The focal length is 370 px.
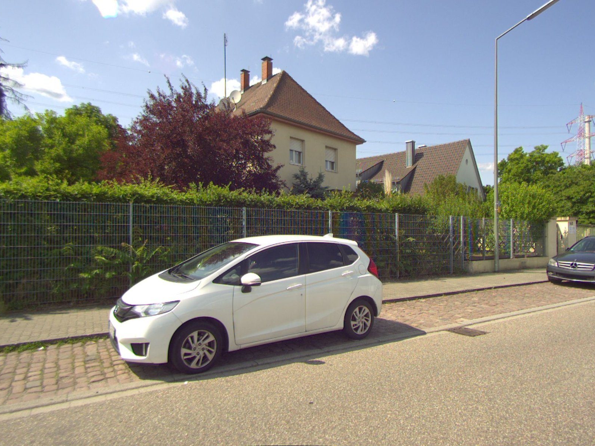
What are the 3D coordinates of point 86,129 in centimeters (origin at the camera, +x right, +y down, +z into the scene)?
(-1175, -499, 2018)

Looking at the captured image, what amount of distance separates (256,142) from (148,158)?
4.01 meters

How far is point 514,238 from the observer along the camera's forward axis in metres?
17.1

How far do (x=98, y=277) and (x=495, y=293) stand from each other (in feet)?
29.7

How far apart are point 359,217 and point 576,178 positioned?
19.7 m

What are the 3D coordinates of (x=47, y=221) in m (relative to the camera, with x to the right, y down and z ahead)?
(-4.77, -0.03, 6.88)

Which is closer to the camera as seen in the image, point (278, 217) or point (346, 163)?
point (278, 217)

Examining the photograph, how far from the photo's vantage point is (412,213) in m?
12.2

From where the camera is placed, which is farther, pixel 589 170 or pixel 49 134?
pixel 589 170

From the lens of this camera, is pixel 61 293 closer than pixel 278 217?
Yes

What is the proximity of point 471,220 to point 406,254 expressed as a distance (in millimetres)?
3632

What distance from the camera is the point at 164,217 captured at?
27.2 feet

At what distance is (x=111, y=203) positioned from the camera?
7.80 meters

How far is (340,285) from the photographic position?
534 cm

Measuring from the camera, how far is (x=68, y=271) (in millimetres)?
6985

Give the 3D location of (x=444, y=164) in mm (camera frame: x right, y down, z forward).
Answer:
(13125, -5065, 33052)

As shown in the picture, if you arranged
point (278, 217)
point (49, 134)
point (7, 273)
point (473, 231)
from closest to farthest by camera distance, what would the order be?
point (7, 273) < point (278, 217) < point (473, 231) < point (49, 134)

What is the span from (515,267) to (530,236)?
7.96 feet

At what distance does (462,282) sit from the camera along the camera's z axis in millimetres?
10253

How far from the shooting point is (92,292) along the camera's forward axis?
713 cm

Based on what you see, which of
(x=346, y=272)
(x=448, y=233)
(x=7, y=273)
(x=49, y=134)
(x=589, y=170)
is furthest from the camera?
(x=589, y=170)

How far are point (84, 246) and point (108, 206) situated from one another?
952 millimetres

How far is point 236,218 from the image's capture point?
9.06 m
